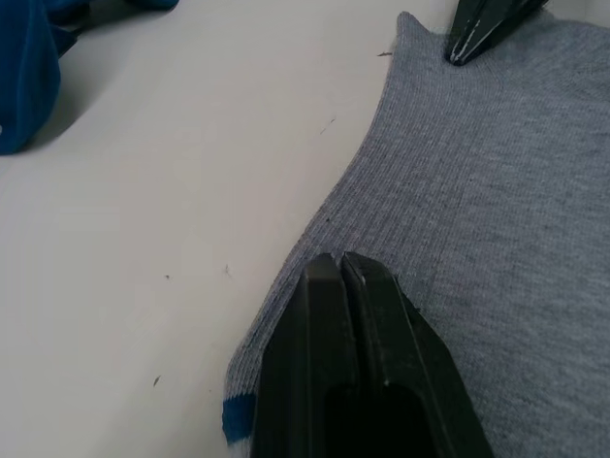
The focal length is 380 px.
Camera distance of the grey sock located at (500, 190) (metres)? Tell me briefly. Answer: The z-distance from the camera to the grey sock located at (500, 190) is 0.11 m.
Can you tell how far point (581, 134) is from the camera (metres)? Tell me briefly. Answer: Point (581, 134) has a depth from the camera of 0.11 m.
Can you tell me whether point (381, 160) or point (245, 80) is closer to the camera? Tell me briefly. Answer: Of point (381, 160) and point (245, 80), the shallower in depth is point (381, 160).
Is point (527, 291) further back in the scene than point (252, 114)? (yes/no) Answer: No.
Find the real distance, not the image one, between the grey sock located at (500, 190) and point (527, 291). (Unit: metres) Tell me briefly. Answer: The Euclidean distance from the grey sock located at (500, 190) to point (527, 291) measures 0.03 m.
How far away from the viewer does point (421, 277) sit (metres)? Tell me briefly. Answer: Point (421, 277) appears at a camera distance of 0.09 m.
